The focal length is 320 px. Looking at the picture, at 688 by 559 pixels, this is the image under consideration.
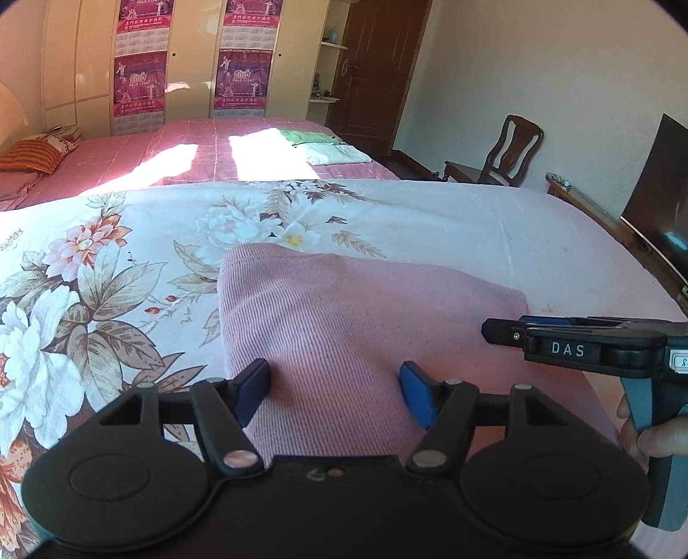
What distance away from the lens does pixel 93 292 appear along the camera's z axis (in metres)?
0.194

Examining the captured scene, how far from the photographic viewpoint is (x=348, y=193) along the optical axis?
37.4 centimetres

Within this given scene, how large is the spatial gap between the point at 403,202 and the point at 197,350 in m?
0.304

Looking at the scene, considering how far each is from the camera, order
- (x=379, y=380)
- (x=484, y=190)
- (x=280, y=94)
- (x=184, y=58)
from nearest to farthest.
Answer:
(x=379, y=380) < (x=484, y=190) < (x=184, y=58) < (x=280, y=94)

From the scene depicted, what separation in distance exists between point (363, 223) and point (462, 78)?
2813 millimetres

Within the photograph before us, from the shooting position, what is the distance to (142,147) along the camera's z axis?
46.25 inches

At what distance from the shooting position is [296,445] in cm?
11.5

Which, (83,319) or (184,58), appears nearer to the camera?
(83,319)

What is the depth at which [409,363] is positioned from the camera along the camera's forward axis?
13.6cm

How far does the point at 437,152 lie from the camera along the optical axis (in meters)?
2.720

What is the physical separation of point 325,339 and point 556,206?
0.658 meters

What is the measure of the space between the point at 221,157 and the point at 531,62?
2254 mm

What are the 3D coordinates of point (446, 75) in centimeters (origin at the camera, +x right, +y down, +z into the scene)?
(102.2, -199.8, 234.2)

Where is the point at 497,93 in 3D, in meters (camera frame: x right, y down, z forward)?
(1.274, -1.562, 1.929)

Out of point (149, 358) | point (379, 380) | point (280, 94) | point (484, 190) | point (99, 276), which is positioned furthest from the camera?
point (280, 94)

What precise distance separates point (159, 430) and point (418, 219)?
34.4 centimetres

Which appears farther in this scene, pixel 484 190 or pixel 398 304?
pixel 484 190

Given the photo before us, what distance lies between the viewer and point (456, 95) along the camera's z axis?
7.580 feet

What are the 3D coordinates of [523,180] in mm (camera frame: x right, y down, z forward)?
(1360, -809, 1940)

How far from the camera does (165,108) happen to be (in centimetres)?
168.6

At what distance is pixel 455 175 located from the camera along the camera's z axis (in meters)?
2.059

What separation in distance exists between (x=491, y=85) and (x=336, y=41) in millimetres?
1324

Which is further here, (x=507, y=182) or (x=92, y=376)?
(x=507, y=182)
